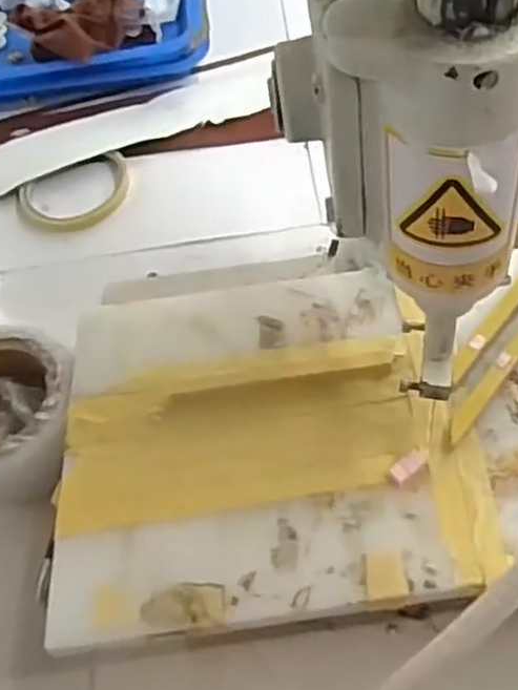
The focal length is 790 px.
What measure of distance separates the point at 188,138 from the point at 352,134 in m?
0.407

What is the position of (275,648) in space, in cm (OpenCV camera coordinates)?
(1.1, 16.3, 46.7)

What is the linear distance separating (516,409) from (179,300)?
0.718 feet

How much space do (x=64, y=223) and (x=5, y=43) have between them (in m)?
0.220

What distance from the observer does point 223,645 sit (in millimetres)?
466

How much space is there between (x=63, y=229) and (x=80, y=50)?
0.530 ft

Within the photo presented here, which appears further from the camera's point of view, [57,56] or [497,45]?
[57,56]

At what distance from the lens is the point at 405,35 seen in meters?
0.226

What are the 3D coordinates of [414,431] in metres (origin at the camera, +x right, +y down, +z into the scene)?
(0.088, 0.047, 0.450)

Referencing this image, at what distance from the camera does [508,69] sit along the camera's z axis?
0.220 metres

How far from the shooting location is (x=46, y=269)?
61.7cm

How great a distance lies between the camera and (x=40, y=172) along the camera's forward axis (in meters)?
0.650

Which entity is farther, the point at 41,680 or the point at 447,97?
the point at 41,680

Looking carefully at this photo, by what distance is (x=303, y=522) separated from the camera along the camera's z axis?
1.437ft

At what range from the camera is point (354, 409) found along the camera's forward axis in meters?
0.463

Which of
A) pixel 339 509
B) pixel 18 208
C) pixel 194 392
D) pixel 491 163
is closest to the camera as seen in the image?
pixel 491 163

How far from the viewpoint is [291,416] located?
1.535 feet

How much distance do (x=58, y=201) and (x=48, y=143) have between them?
0.051m

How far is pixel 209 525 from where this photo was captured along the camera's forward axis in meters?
0.445

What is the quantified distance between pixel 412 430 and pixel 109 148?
362mm

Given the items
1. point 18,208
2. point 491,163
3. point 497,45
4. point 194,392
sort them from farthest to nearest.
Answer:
point 18,208
point 194,392
point 491,163
point 497,45

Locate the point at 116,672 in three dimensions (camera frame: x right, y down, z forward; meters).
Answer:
(-0.075, 0.174, 0.476)

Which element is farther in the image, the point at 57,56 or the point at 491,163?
the point at 57,56
